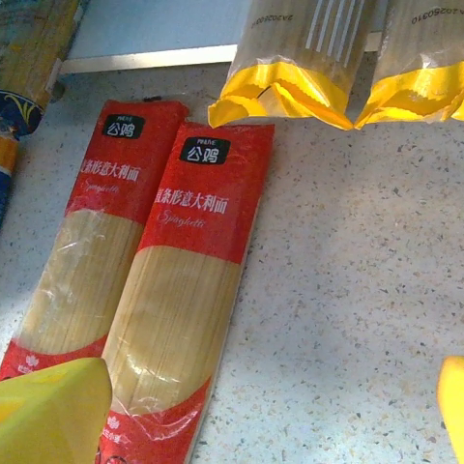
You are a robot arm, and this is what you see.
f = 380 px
- As the frame is displayed, does the long yellow pack at x=462, y=60 sit down or up from the long red spaghetti pack at x=73, y=304?
- Up
- Is moving left what the long yellow pack at x=462, y=60 must do to come in line with the stationary gripper? (Y/N)
- Y
- On which side of the gripper's jaws does the long red spaghetti pack at x=73, y=304 appear in the photo, left or right?
- Left
- Say the robot moves its gripper 0.32 metres forward in the direction it's pointing. Would the fingertips end up short of where they'd be level with the long red spaghetti pack at x=73, y=304? (Y/N)
- N
